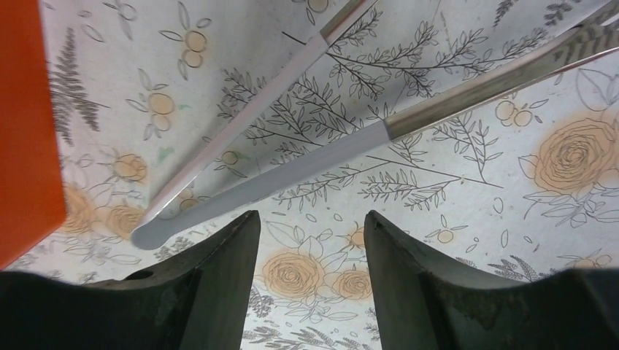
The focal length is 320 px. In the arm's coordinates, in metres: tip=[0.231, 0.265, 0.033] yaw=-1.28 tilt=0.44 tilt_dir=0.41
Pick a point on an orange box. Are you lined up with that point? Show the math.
Orange box: pixel (31, 180)
Going straight down, the gripper lands at: (314, 188)
Gap right in the image ≈ -0.143 m
Gap up in the image ≈ 0.013 m
Image right, in the arm's axes = (cos(yaw), sin(yaw)) = (cos(-1.28), sin(-1.28)) = (0.287, -0.958)
Image up, in the arm's axes = (-sin(yaw), cos(yaw)) = (0.958, 0.287)
Move = gap right * image right + gap up * image up = -0.143 * (0.287, -0.958) + 0.013 * (0.958, 0.287) = (-0.029, 0.141) m
New position = tip + move = (0.231, 0.265) + (-0.029, 0.141) = (0.202, 0.406) m
Length of the move = sqrt((-0.029)^2 + 0.141^2) = 0.144 m
Lined up (within 0.02 m)? 0.144 >= 0.02, so no
